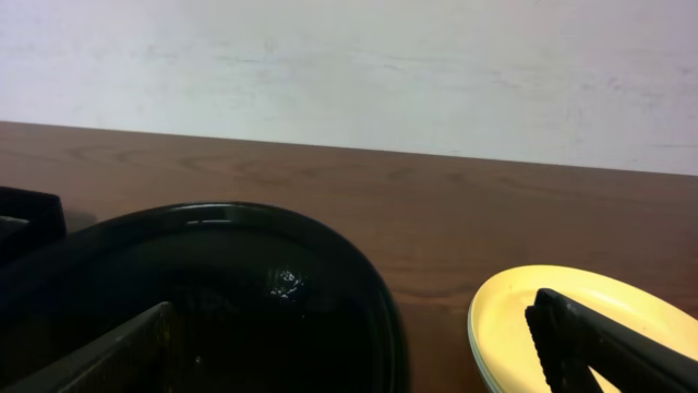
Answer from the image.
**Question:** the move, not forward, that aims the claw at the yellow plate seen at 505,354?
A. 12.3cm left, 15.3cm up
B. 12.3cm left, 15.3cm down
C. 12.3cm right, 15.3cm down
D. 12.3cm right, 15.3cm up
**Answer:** C

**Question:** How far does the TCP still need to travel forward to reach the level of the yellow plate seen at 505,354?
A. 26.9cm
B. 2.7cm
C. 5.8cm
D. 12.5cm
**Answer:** D

